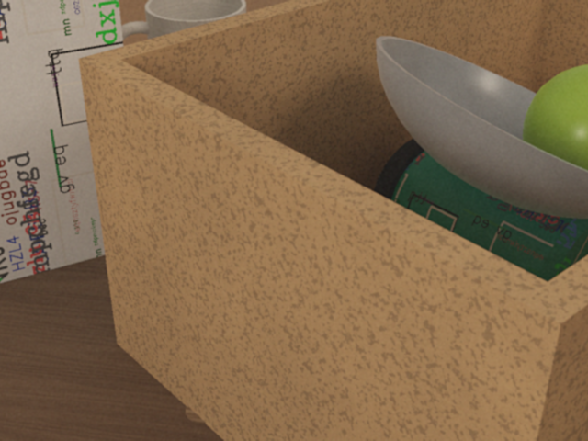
[INFO] true distance the spot at pixel [163, 318] to the bowl @ [491, 146]: 181mm
[INFO] viewer distance to the spot at pixel [479, 58]: 595mm
[INFO] measured distance the spot at pixel [44, 187] to the spot at pixel [389, 50]: 221mm
[INFO] the spot at pixel [491, 169] ↔ the spot at pixel [479, 58] distance: 228mm
[INFO] sensor-to-bowl @ [491, 146] distance: 376mm
[INFO] camera distance the spot at pixel [44, 187] minus the spot at pixel [131, 179]: 118mm
[INFO] the spot at pixel [491, 169] camera range: 388mm
